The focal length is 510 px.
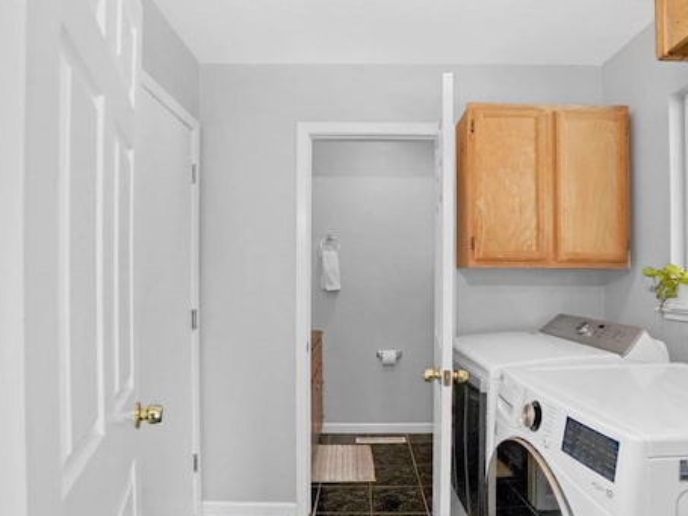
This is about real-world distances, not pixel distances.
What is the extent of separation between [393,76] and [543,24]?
30.3 inches

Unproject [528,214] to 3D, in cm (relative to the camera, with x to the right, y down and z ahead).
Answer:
(85, -20, 230)

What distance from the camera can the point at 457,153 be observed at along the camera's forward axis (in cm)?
253

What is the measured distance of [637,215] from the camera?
228cm

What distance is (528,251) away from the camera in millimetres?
2308

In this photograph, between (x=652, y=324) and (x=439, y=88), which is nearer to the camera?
(x=652, y=324)

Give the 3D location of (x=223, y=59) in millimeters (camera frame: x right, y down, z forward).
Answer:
(-623, -1025, 2694)

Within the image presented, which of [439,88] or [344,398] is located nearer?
[439,88]

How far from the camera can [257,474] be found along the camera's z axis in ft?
8.81

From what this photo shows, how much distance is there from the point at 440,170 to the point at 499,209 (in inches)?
18.3

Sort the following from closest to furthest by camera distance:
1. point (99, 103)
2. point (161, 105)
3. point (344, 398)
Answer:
point (99, 103) → point (161, 105) → point (344, 398)

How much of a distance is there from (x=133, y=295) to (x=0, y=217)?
69 centimetres

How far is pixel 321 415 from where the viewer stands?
384cm

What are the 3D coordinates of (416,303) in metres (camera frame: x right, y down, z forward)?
(0.59, 0.37, 4.08)

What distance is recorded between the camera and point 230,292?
272cm

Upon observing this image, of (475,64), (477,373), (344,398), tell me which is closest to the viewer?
(477,373)

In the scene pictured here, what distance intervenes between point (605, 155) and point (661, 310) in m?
0.74

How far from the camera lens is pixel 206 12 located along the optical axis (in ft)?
7.30

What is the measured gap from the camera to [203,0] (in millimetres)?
2131

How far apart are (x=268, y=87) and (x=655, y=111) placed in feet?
6.09

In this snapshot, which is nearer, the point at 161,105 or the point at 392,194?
the point at 161,105

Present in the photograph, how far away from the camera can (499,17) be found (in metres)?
2.20

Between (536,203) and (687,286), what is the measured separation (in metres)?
0.70
